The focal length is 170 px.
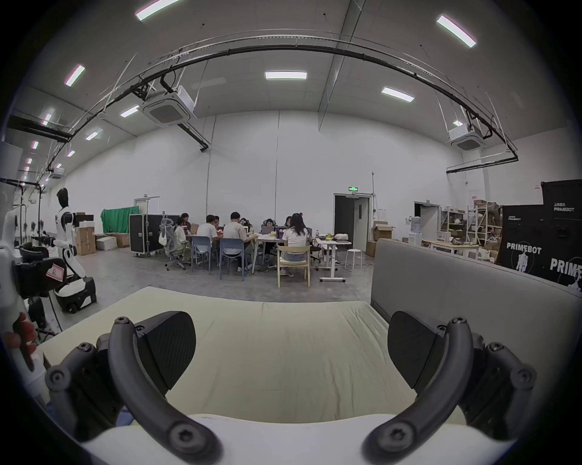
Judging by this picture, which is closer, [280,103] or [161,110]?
[161,110]

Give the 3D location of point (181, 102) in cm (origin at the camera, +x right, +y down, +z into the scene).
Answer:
(-203.5, -242.8, 217.3)

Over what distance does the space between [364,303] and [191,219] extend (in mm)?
6412

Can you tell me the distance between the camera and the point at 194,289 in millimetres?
2434

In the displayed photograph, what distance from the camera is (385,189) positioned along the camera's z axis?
5957 millimetres

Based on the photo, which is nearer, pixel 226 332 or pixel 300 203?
pixel 226 332

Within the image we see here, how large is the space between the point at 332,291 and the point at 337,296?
25.1 centimetres

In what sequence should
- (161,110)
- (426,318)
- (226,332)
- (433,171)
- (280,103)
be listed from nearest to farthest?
(426,318), (226,332), (161,110), (280,103), (433,171)

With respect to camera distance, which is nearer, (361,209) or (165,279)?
(165,279)

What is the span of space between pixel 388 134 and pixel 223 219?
7513 millimetres

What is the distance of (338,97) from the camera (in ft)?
15.052

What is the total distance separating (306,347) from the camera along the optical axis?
2.421 feet

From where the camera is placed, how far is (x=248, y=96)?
4.676 m

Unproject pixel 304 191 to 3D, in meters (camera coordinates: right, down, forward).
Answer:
(0.468, -1.454, 5.879)

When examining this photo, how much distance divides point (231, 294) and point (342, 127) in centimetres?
668.3

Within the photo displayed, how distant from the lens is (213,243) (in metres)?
3.447

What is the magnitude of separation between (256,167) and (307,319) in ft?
18.737

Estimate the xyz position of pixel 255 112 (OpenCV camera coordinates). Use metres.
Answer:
(-1.357, -4.717, 5.611)

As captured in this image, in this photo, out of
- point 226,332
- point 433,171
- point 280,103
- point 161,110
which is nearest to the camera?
point 226,332

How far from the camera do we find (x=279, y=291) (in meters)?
2.660

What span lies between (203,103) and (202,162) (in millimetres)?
2324

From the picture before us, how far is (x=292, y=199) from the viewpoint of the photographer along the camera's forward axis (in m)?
5.888

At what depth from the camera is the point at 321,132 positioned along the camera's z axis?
5734mm
